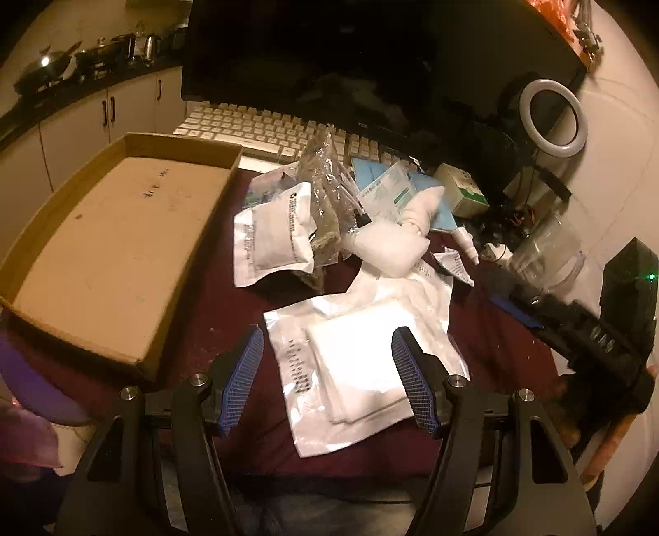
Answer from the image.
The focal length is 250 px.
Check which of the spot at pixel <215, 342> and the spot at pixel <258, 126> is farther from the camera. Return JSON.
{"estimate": "spot at pixel <258, 126>"}
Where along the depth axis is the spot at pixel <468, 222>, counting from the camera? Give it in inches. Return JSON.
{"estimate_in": 15.7}
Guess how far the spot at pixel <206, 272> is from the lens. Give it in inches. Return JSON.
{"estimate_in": 8.2}
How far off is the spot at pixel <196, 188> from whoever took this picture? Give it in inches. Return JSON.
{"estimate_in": 10.8}
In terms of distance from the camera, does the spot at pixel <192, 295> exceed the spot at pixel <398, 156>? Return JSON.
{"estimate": false}
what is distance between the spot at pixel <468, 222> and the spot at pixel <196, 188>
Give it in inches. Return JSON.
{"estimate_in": 17.1}
